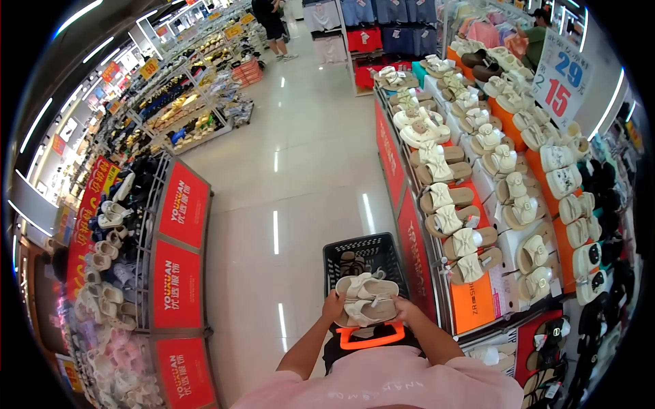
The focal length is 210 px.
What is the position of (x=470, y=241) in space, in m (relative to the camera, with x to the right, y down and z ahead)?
(0.480, 0.123, 0.587)

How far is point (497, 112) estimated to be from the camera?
2.279ft

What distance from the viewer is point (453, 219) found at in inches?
24.70

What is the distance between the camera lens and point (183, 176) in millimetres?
1625

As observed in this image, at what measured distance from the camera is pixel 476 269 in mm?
551

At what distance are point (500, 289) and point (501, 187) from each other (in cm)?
39.7

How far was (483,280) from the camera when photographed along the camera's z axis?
59.4cm

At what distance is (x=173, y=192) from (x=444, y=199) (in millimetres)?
1918

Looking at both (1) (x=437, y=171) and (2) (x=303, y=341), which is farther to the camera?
(1) (x=437, y=171)

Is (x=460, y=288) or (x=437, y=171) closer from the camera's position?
(x=460, y=288)

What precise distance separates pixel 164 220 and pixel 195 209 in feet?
1.462

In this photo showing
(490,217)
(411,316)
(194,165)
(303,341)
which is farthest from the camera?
(194,165)

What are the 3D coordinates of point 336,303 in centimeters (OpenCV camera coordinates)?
(2.6, 33.7, 66.4)

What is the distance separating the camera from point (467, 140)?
708 millimetres

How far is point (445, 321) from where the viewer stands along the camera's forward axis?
607 millimetres

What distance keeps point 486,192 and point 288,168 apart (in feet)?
6.130

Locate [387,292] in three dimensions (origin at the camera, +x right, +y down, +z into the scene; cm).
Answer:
(21.3, 31.6, 69.5)

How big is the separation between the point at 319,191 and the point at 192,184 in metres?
1.319

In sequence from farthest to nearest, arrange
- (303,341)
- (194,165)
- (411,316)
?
(194,165) → (411,316) → (303,341)

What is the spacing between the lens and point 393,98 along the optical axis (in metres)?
0.999

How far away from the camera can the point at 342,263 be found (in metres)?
1.254

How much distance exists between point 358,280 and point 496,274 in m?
0.560

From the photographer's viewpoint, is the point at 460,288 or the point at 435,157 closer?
the point at 460,288
